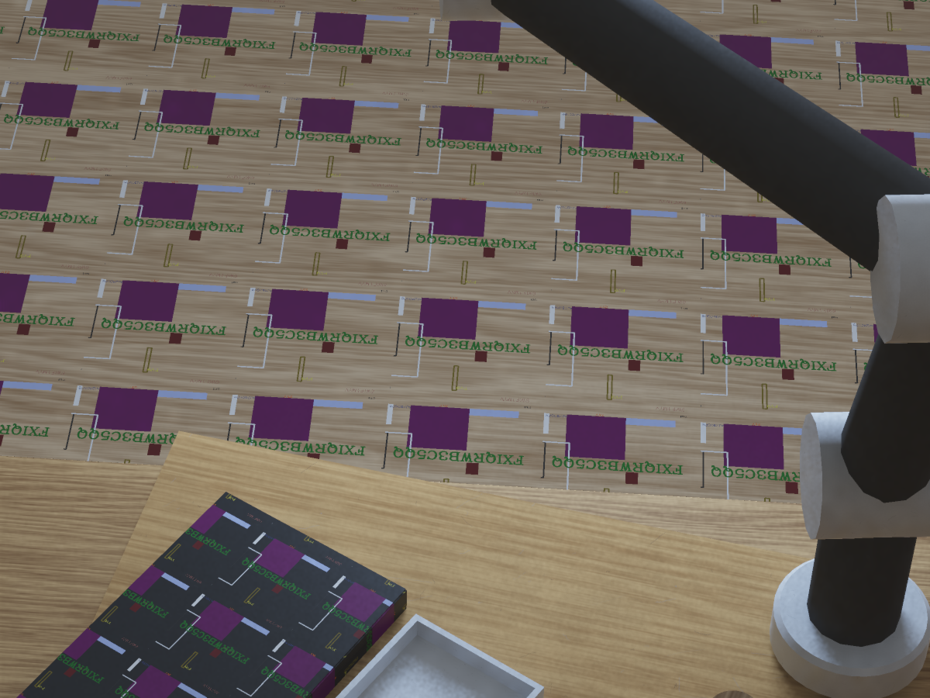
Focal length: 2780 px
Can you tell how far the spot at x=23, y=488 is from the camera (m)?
I'd estimate 2.07 m.
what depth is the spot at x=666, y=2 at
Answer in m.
Maybe 3.92 m.
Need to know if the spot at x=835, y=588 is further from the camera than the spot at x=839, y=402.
no
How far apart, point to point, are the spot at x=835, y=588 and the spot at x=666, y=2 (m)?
About 2.12 m apart.
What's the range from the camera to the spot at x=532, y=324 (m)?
Approximately 3.45 m.
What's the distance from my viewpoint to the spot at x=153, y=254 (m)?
Around 3.53 m.
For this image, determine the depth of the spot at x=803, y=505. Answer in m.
Close to 1.89 m.
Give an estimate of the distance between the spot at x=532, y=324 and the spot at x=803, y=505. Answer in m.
Approximately 1.58 m.
